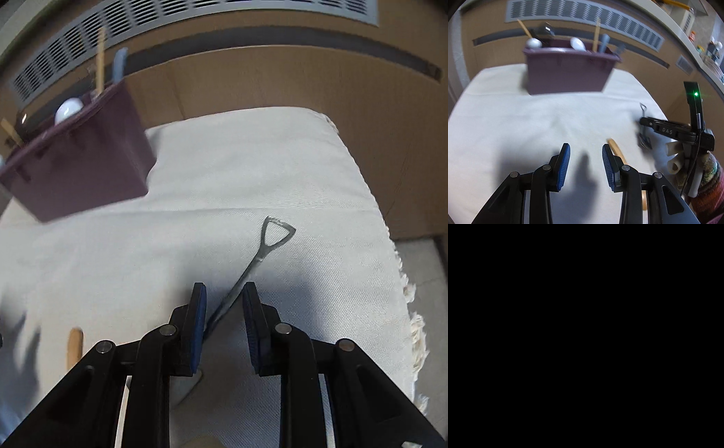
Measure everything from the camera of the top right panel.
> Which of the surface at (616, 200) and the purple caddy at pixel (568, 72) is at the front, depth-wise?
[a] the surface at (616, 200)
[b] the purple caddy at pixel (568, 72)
a
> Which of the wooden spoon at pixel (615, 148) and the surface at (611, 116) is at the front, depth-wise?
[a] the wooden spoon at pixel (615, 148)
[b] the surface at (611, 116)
a
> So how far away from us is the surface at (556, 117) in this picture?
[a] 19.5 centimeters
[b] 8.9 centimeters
a
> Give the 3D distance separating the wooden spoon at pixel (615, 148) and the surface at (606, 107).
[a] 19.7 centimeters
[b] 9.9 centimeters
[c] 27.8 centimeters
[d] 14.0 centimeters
b
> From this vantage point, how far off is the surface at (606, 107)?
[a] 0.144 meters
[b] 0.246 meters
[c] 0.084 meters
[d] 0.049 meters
b
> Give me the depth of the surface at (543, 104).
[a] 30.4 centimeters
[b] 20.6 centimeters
b
